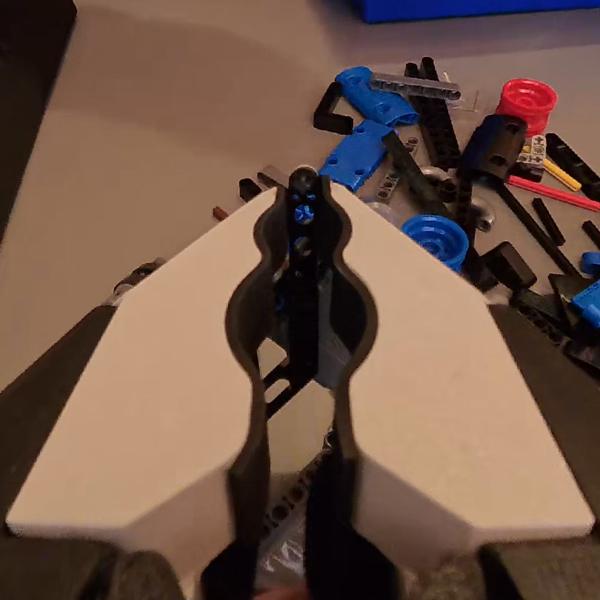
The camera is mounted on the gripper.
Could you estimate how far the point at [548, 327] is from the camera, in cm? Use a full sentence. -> The camera is separated from the point at [548, 327] by 25.1 cm.
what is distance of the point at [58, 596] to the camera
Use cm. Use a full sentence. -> In camera coordinates, the point at [58, 596] has a depth of 6.0 cm.
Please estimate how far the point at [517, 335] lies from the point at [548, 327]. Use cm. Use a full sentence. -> Measured in 3D, the distance from the point at [517, 335] to the point at [548, 327] is 17.6 cm.
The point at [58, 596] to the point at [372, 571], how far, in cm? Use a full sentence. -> In the real scene, the point at [58, 596] and the point at [372, 571] are separated by 15.0 cm, point to point.
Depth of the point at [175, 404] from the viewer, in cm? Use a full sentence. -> The distance from the camera to the point at [175, 404] comes out to 7.9 cm.
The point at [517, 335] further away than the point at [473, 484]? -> yes
